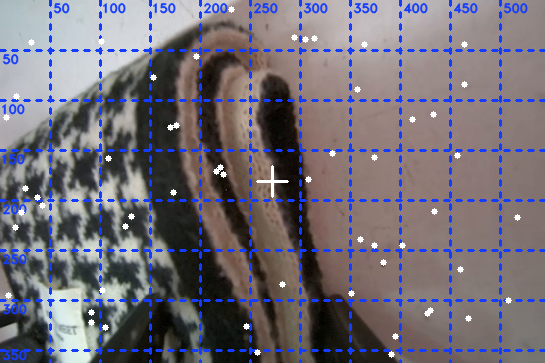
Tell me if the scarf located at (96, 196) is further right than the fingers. nope
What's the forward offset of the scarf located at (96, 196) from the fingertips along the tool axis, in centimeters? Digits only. 1.5
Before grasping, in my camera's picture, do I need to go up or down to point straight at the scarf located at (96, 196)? up
